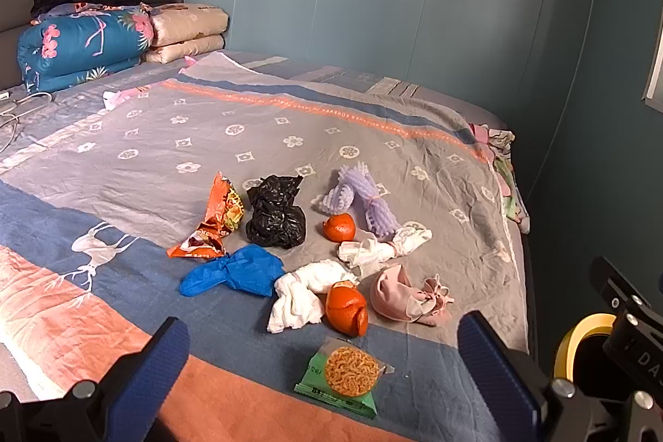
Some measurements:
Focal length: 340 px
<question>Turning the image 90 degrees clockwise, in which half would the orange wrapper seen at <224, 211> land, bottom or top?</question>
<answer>top</answer>
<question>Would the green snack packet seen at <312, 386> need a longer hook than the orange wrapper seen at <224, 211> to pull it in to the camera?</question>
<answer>no</answer>
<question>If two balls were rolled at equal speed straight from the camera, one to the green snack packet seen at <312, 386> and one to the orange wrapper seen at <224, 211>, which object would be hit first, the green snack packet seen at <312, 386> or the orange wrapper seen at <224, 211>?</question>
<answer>the green snack packet</answer>
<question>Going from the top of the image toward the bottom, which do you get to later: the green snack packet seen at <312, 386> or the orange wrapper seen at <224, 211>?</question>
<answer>the green snack packet</answer>
